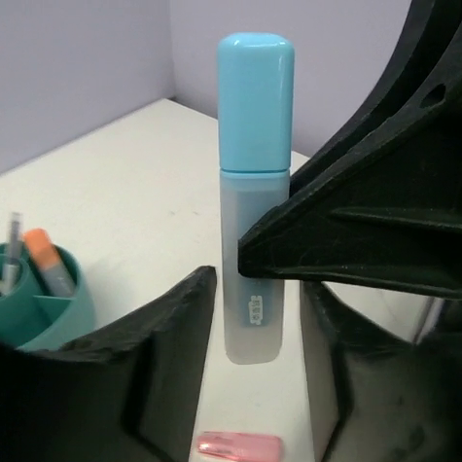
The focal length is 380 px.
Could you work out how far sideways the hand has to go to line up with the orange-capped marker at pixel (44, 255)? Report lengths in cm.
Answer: left by 24.0 centimeters
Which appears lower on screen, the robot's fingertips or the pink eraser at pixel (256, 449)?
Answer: the pink eraser at pixel (256, 449)
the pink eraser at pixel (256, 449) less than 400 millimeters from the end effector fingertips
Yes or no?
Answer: yes
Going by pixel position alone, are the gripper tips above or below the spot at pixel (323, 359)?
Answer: above
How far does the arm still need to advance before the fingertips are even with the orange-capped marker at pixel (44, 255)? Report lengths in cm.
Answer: 16.1 centimeters
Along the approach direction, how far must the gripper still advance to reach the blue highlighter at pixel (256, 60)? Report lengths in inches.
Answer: 1.1 inches
